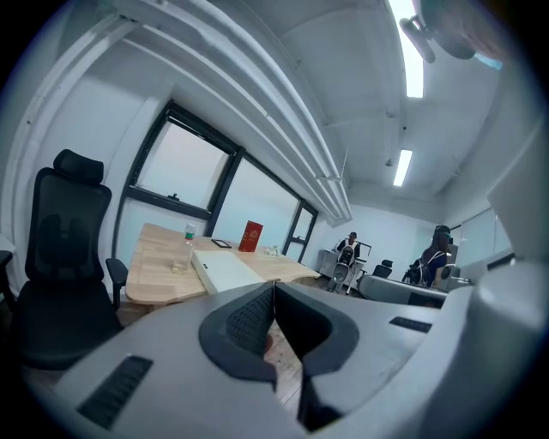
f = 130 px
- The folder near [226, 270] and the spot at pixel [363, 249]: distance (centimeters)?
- Roughly 351.8 cm.
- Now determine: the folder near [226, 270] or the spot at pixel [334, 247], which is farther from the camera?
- Looks like the spot at pixel [334, 247].
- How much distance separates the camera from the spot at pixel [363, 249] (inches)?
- I'd estimate 115.3 in.
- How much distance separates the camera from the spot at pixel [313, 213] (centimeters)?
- Roughly 305.2 cm from the viewpoint.
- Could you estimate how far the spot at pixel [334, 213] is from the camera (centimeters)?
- Somewhere near 333.8 cm.
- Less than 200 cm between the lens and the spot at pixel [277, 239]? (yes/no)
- no
